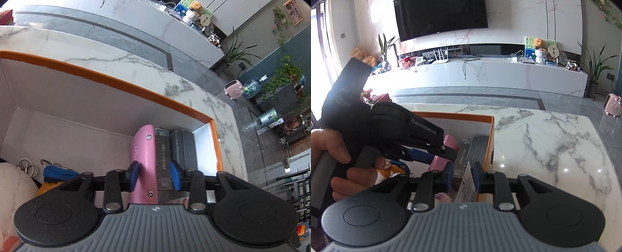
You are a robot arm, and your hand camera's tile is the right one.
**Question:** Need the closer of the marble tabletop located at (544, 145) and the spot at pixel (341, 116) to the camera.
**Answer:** spot at pixel (341, 116)

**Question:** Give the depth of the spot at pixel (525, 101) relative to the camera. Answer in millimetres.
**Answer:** 1324

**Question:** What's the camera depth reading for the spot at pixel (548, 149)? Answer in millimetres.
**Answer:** 318

